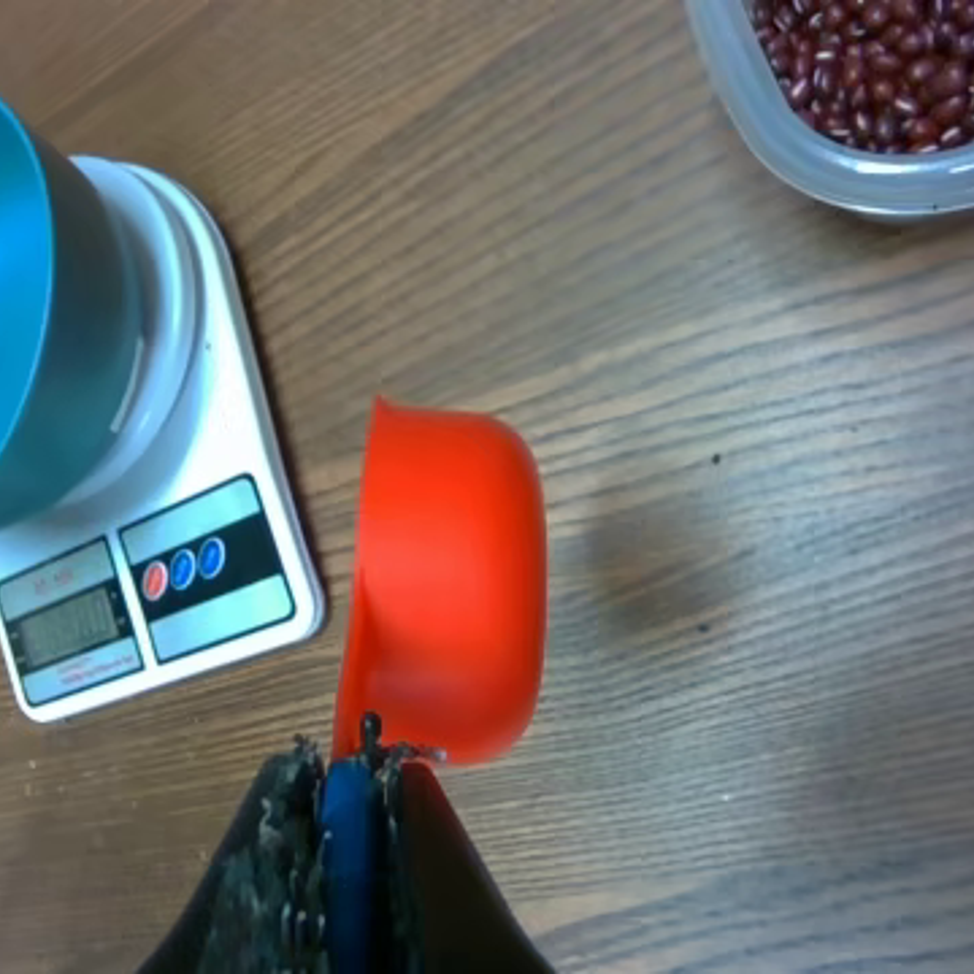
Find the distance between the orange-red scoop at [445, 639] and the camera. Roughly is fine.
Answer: 5in
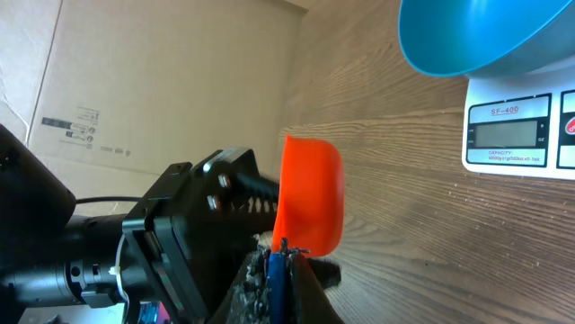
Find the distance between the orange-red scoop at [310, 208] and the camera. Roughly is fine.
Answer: 5in
